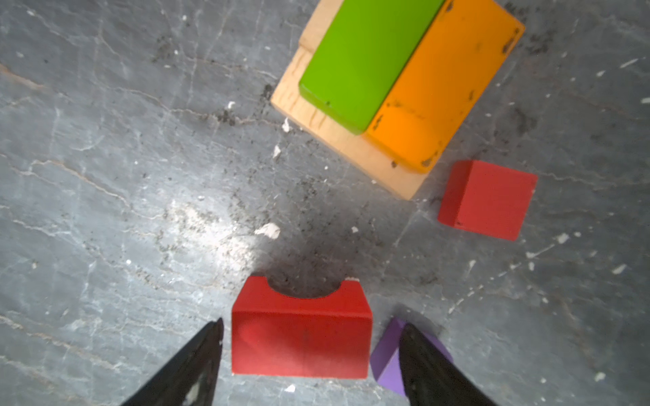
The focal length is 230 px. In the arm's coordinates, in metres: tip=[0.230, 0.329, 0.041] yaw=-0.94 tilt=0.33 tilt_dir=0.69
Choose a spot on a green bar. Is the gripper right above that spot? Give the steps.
Green bar: at (375, 32)
Spot straight below the gripper: (308, 324)
Error right in the picture: about 0.024 m
Error up in the picture: about 0.108 m
Picture right, in the arm's axes = (cos(yaw), sin(yaw)) = (cos(-0.94), sin(-0.94)) = (0.590, -0.808)
Picture up, in the arm's axes = (-sin(yaw), cos(yaw)) = (0.808, 0.590)
Move = error right * picture right + error up * picture up = 0.024 * (0.590, -0.808) + 0.108 * (0.808, 0.590) = (0.101, 0.044) m
Goal = tip + move = (0.230, 0.329) + (0.101, 0.044) = (0.331, 0.373) m
Distance to move = sqrt(0.101^2 + 0.044^2) = 0.110 m
Lined up (within 0.02 m)? 0.110 >= 0.02, so no
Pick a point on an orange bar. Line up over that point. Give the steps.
Orange bar: at (472, 36)
Spot straight below the gripper: (308, 324)
Error right in the picture: about 0.058 m
Error up in the picture: about 0.106 m
Picture right, in the arm's axes = (cos(yaw), sin(yaw)) = (cos(-0.94), sin(-0.94)) = (0.590, -0.808)
Picture up, in the arm's axes = (-sin(yaw), cos(yaw)) = (0.808, 0.590)
Move = error right * picture right + error up * picture up = 0.058 * (0.590, -0.808) + 0.106 * (0.808, 0.590) = (0.120, 0.016) m
Goal = tip + move = (0.230, 0.329) + (0.120, 0.016) = (0.350, 0.345) m
Distance to move = sqrt(0.120^2 + 0.016^2) = 0.121 m
Lined up before moving (within 0.02 m)? 0.121 >= 0.02, so no
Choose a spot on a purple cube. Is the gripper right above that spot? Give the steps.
Purple cube: at (384, 357)
Spot straight below the gripper: (308, 324)
Error right in the picture: about 0.040 m
Error up in the picture: about -0.028 m
Picture right, in the arm's axes = (cos(yaw), sin(yaw)) = (cos(-0.94), sin(-0.94)) = (0.590, -0.808)
Picture up, in the arm's axes = (-sin(yaw), cos(yaw)) = (0.808, 0.590)
Move = error right * picture right + error up * picture up = 0.040 * (0.590, -0.808) + (-0.028) * (0.808, 0.590) = (0.001, -0.049) m
Goal = tip + move = (0.230, 0.329) + (0.001, -0.049) = (0.231, 0.280) m
Distance to move = sqrt(0.001^2 + (-0.049)^2) = 0.049 m
Lined up (within 0.02 m)? 0.049 >= 0.02, so no
